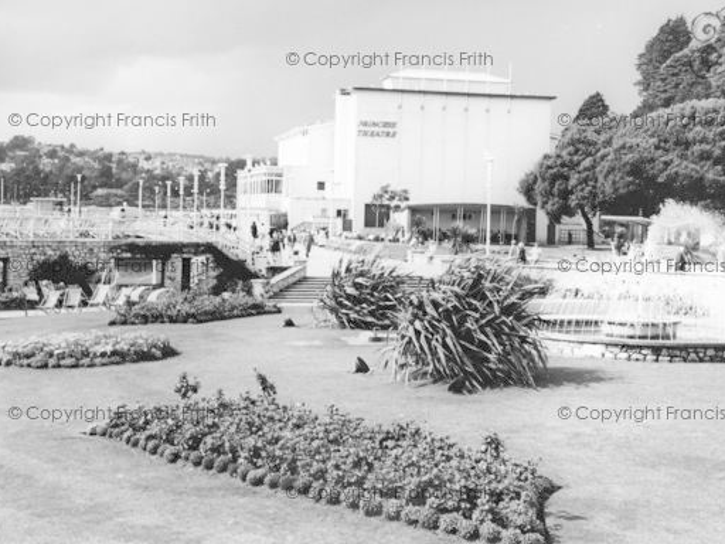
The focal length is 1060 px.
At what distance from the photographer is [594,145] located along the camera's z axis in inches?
2782

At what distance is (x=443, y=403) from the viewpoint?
16.2 metres

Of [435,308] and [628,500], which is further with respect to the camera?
[435,308]

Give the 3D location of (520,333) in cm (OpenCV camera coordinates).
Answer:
(266, 104, 1789)

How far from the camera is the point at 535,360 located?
19082mm

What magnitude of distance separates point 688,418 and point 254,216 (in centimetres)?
6438

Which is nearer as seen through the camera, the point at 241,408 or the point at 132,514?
the point at 132,514

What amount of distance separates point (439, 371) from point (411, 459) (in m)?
6.86

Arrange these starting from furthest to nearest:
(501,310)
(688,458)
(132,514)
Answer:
(501,310), (688,458), (132,514)

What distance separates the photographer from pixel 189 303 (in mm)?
28987

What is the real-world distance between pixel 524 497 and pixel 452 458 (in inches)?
48.4

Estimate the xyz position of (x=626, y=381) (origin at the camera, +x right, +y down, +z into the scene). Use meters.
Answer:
(4.51, 1.87, 18.05)

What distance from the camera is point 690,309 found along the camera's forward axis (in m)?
25.9

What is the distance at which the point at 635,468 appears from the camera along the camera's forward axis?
40.3ft

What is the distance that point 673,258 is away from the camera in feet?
126

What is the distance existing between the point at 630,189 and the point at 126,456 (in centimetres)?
5428

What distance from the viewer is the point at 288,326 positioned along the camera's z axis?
2720cm

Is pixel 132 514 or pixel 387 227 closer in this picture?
pixel 132 514

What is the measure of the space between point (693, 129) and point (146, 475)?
5540 centimetres

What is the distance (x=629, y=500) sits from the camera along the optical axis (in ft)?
36.0

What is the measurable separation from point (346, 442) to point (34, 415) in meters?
5.25

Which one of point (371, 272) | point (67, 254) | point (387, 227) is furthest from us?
point (387, 227)

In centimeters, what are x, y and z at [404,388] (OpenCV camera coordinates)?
(68, 190, 1730)
